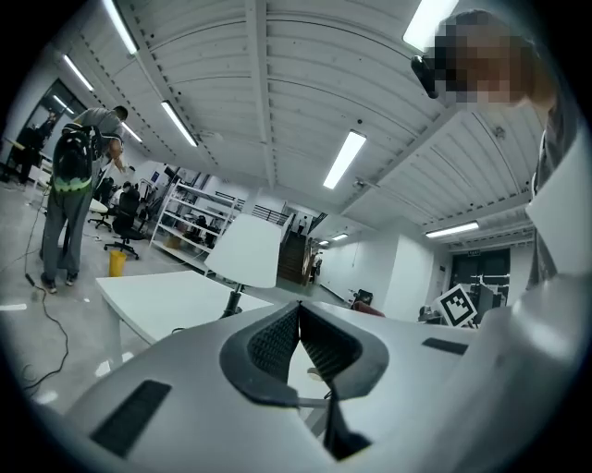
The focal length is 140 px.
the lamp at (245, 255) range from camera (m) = 0.33
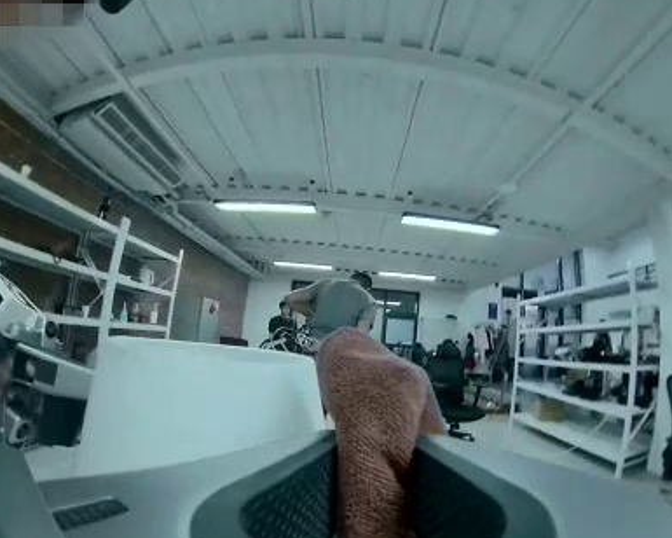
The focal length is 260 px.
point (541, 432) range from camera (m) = 2.35
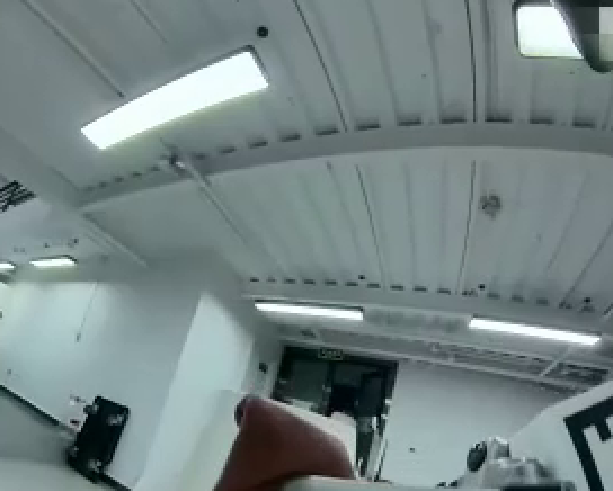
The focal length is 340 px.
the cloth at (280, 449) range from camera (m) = 0.15
